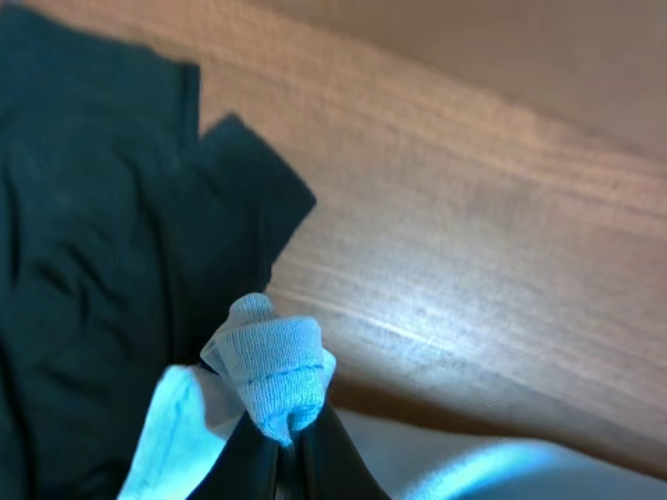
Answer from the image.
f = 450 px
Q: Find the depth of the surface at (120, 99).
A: Roughly 10.8 inches.
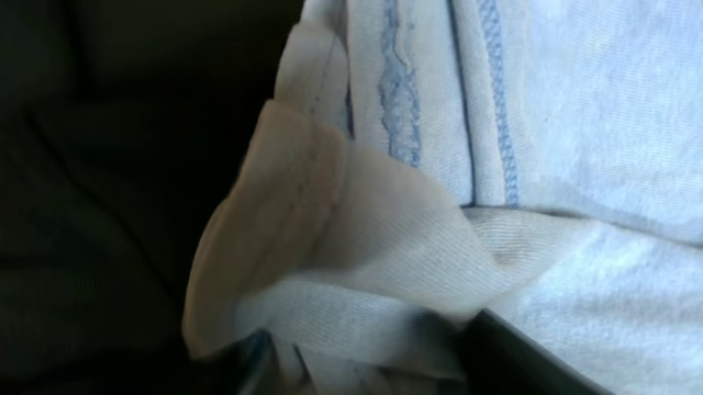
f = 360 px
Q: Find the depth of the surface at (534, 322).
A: Roughly 3.8 inches.
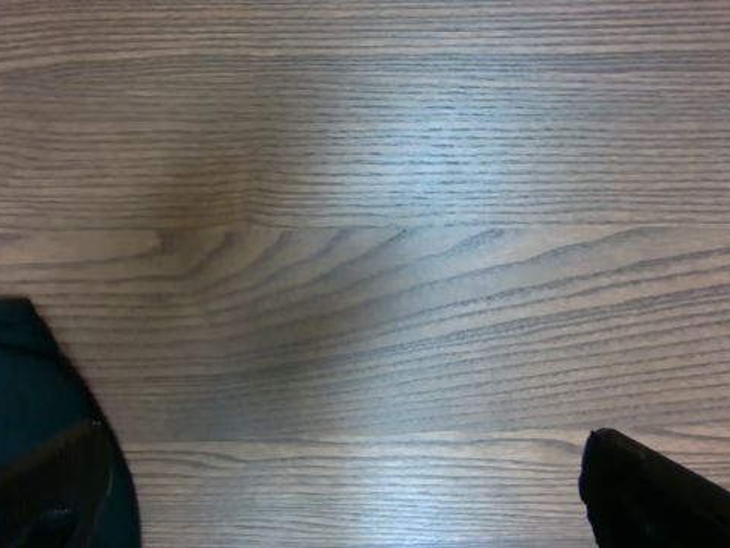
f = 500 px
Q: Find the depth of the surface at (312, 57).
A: Roughly 9.9 inches.
